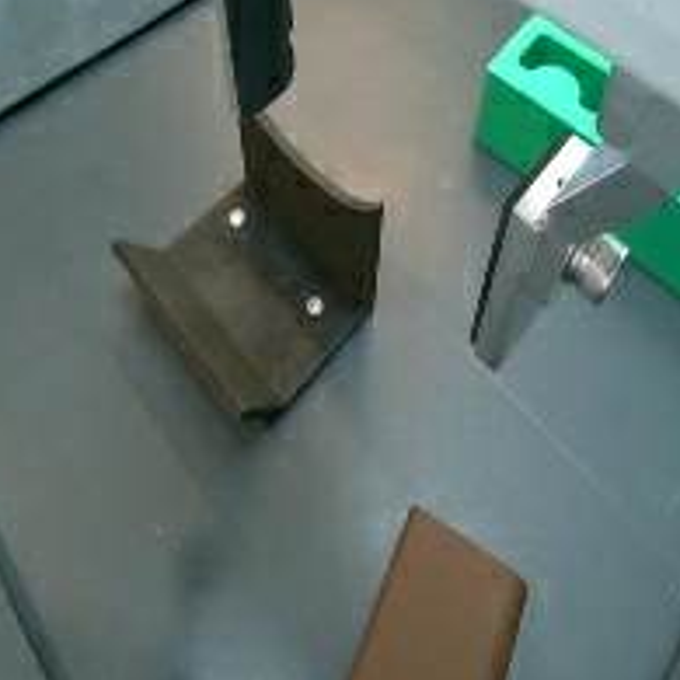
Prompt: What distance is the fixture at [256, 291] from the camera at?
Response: 34.3 centimetres

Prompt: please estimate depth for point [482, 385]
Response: 32.7 centimetres

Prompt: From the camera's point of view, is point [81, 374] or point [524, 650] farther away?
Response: point [81, 374]

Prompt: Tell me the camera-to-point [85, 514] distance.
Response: 29.2 centimetres

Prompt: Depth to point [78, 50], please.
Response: 42.9 centimetres

